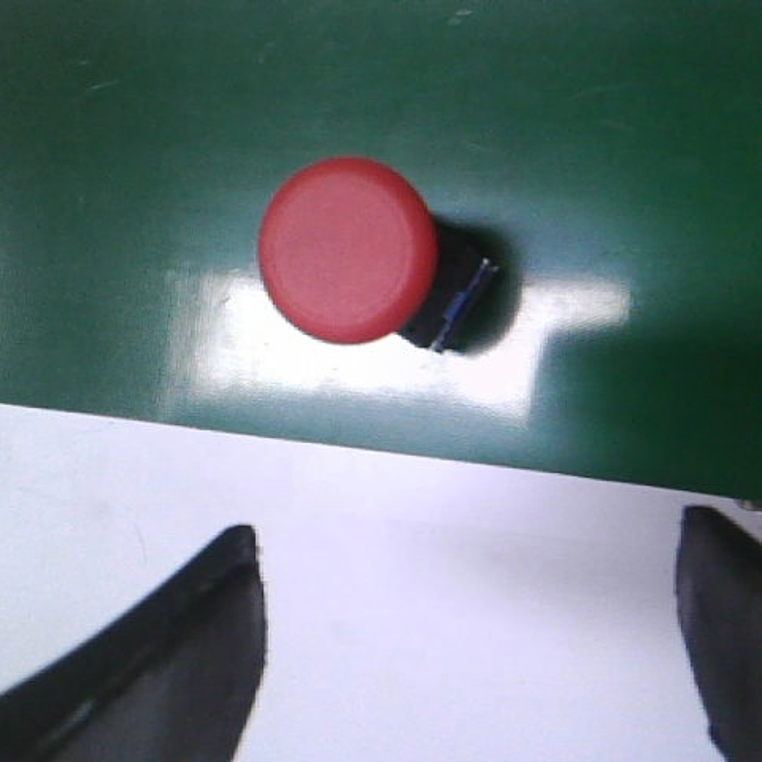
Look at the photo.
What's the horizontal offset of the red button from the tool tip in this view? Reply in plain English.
About 2.6 cm left, I think.

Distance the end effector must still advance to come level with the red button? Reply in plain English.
Approx. 5.9 cm.

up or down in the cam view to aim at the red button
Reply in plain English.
Move up in the image.

